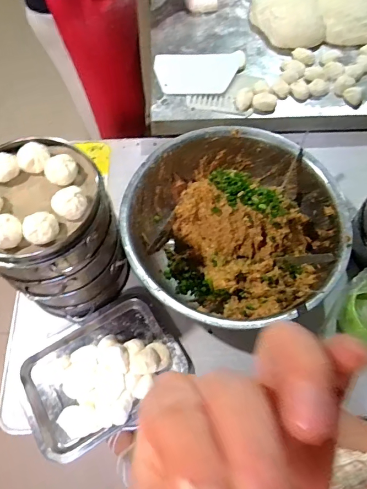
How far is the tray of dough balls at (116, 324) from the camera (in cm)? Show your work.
Opposite edges: (30, 426), (177, 329)
Actual size ≈ 29.3 cm
Size in the image = √((177 - 30)² + (426 - 329)²) = 176 px
Focal length ≈ 380 px
Depth = focal length · actual size / size in the image = 380 · 29.3 / 176 = 63.3 cm
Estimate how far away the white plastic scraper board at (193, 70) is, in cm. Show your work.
Opposite edges: (153, 70), (244, 65)
Actual size ≈ 20.7 cm
Size in the image = √((244 - 153)² + (70 - 65)²) = 91 px
Depth = focal length · actual size / size in the image = 380 · 20.7 / 91 = 86.4 cm
